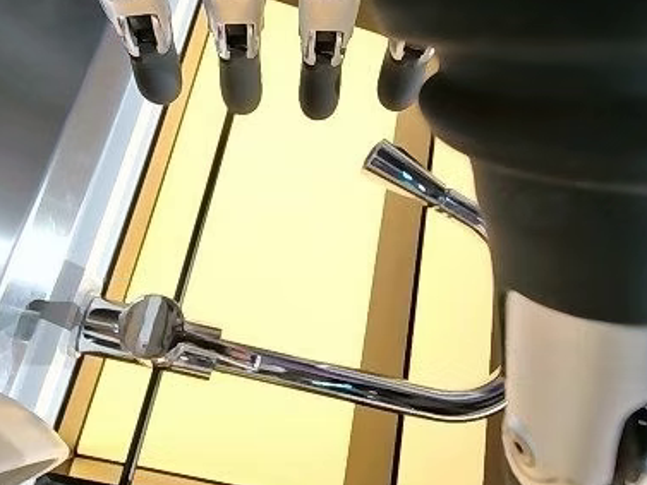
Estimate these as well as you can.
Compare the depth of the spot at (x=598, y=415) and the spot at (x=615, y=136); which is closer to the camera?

spot at (x=615, y=136)

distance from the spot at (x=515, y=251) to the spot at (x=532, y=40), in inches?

1.2

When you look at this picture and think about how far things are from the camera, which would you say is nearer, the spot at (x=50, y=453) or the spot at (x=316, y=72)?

spot at (x=50, y=453)

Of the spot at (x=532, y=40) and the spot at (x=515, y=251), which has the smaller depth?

spot at (x=532, y=40)

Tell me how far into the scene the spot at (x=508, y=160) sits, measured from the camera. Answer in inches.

2.6

